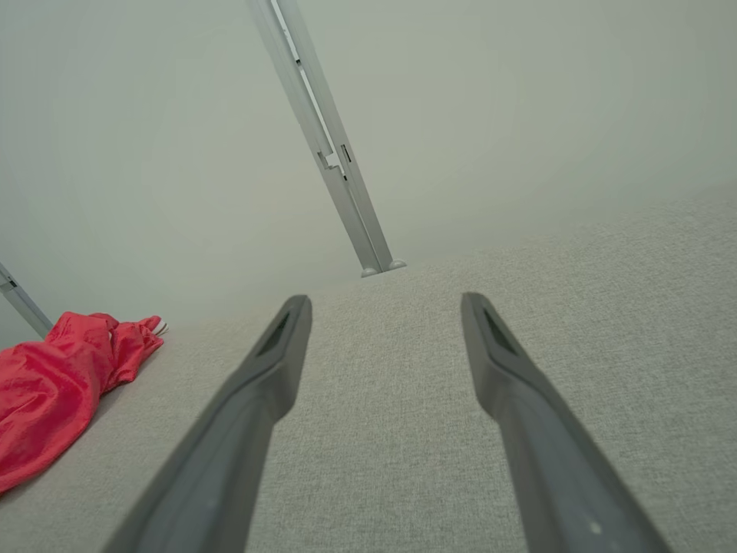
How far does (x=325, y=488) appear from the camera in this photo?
0.25 meters

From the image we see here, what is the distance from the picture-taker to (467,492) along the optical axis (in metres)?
0.21

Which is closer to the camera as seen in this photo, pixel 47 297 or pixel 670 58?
pixel 670 58

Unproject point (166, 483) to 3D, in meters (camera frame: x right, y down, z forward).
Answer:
(-0.031, 0.032, 0.058)

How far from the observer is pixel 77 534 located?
29.1 cm

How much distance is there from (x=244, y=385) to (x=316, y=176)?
724mm

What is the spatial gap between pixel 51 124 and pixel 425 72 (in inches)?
31.38

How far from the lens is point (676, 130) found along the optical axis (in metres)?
0.62

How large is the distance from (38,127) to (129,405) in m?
0.75

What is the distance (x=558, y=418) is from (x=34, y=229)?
1257 millimetres

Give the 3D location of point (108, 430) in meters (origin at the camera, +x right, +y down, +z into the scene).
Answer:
(-0.280, 0.166, 0.403)

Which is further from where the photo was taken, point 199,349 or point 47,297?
point 47,297

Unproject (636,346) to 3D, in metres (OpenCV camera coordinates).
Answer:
(0.180, 0.047, 0.251)

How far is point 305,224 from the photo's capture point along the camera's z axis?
2.688 ft

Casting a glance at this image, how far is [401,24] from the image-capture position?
2.000ft

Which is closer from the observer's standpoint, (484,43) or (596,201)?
(484,43)

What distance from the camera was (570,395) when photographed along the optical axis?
23.7cm

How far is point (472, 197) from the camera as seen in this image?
732 mm

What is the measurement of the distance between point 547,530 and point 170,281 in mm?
1043

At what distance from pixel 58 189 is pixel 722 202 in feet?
3.95

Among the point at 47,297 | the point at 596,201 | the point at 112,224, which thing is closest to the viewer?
the point at 596,201

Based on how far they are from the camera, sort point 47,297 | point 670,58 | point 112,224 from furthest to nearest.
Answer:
point 47,297 → point 112,224 → point 670,58

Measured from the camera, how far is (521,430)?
0.238 feet
